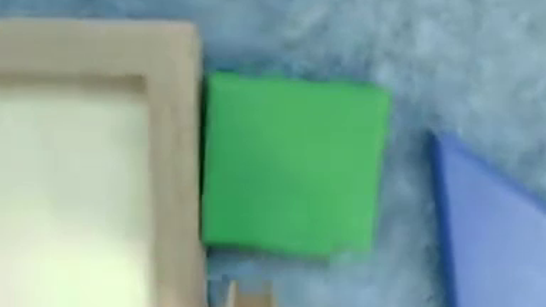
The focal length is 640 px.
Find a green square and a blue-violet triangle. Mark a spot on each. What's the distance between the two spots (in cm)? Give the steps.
Green square: at (295, 165), depth ≈ 12.9 cm
Blue-violet triangle: at (519, 249), depth ≈ 13.9 cm
Gap in the image plane ≈ 5.2 cm
Depth gap = 13.9 − 12.9 = 1.0 cm
Total distance = √(gap in the image plane² + depth gap²) = √(5.2² + 1.0²) = 5.3 cm
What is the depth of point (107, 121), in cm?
13.3
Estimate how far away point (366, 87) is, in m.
0.125
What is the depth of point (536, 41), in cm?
12.7
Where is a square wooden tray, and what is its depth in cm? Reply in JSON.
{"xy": [174, 159], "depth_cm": 12.9}
